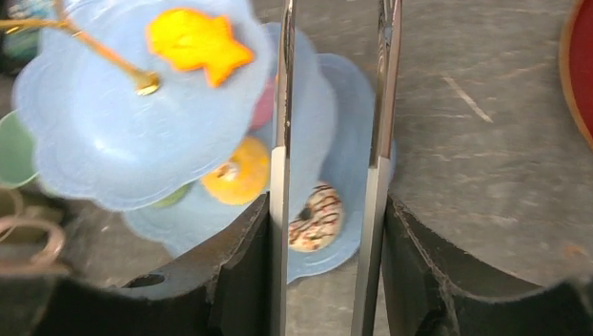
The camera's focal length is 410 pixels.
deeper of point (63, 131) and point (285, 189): point (63, 131)
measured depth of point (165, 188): 23cm
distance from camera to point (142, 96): 25cm
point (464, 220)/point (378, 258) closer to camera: point (378, 258)
